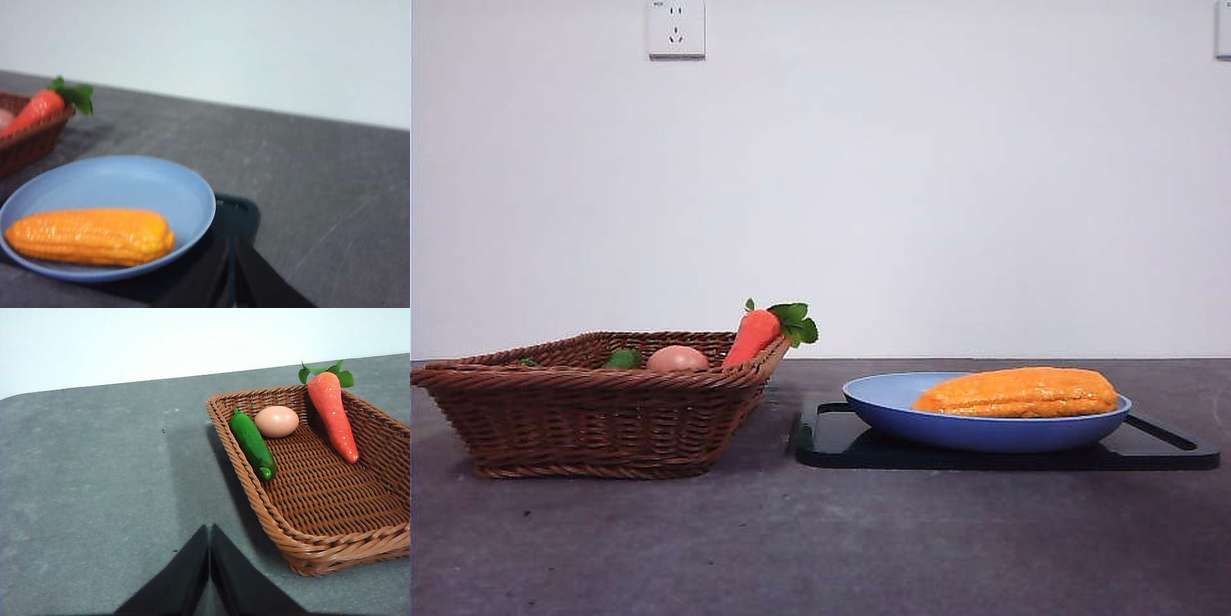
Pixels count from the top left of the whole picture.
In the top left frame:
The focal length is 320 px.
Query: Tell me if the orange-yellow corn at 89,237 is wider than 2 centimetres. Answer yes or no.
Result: yes
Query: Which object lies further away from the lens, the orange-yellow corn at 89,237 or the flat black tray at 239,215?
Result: the flat black tray
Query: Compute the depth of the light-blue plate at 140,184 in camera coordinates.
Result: about 39.6 centimetres
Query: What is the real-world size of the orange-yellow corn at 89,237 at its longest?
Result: about 13.7 centimetres
